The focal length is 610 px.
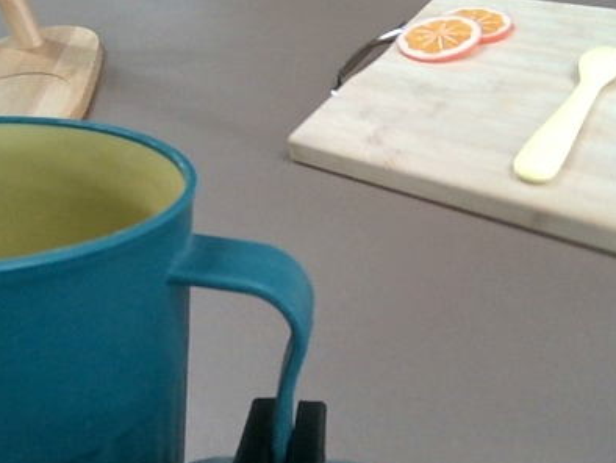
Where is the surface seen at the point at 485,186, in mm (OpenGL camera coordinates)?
(93, 23, -314)

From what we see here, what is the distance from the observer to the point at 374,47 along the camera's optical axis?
46.9cm

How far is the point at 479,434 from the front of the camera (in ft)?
0.767

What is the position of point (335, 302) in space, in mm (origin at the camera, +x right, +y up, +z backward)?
(13, -34, -292)

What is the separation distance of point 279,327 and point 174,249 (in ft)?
0.596

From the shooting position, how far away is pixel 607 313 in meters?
0.266

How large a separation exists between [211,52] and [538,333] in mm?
359

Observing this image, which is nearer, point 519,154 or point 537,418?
point 537,418

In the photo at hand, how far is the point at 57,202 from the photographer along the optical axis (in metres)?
0.138

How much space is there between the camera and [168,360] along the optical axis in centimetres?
11.7

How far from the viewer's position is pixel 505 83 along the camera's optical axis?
0.384m

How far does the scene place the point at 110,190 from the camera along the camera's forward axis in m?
0.135

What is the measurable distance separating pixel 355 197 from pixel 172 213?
0.245 meters

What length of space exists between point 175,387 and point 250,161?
0.273 meters

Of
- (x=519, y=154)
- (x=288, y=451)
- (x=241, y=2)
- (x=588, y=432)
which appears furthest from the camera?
(x=241, y=2)

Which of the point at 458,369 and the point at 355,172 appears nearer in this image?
the point at 458,369

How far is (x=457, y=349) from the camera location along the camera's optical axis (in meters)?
0.263

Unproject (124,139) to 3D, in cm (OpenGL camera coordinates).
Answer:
(-4.0, 2.0, -13.4)

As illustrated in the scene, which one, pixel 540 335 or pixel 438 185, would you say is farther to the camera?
pixel 438 185

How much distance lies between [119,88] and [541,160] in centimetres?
32.7

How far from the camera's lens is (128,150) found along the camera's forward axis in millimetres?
133

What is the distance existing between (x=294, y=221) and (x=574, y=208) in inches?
5.73

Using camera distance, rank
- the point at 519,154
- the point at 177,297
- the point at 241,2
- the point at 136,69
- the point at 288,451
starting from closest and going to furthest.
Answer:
1. the point at 177,297
2. the point at 288,451
3. the point at 519,154
4. the point at 136,69
5. the point at 241,2
